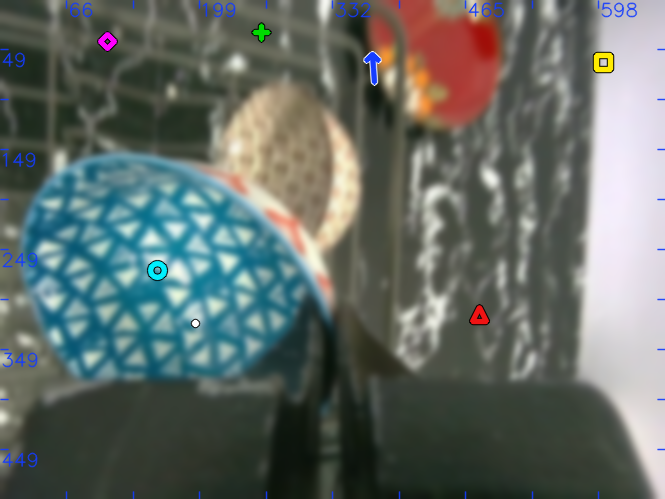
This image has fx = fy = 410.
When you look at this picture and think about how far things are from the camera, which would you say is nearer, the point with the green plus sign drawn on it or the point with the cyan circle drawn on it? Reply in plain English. The point with the cyan circle drawn on it is closer.
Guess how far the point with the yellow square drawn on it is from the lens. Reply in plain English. Around 0.525 meters.
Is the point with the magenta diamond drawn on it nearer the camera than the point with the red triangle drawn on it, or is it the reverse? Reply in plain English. Looks like the point with the magenta diamond drawn on it.
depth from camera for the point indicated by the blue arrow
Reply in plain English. Approximately 0.349 meters.
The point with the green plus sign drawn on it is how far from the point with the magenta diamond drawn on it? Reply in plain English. ~0.112 meters
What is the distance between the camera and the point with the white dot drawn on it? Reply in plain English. The depth is 0.179 meters.
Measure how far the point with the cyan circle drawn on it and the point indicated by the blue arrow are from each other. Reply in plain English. Approximately 0.272 meters.
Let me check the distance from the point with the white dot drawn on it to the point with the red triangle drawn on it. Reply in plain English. Straight line: 0.343 meters.
